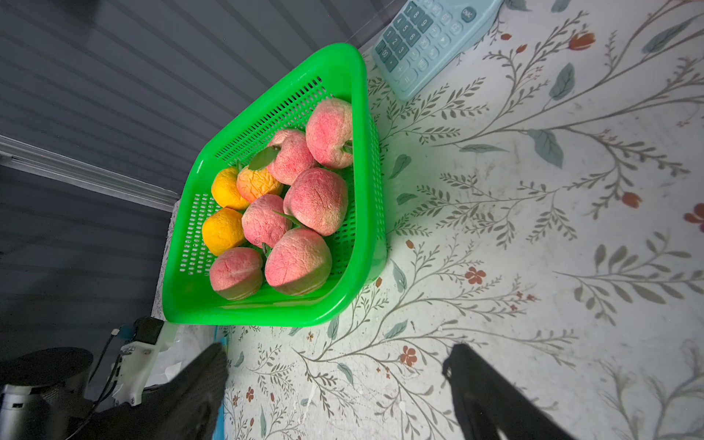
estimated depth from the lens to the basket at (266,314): 217 mm.
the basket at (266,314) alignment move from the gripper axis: Left 67 mm and down 81 mm.
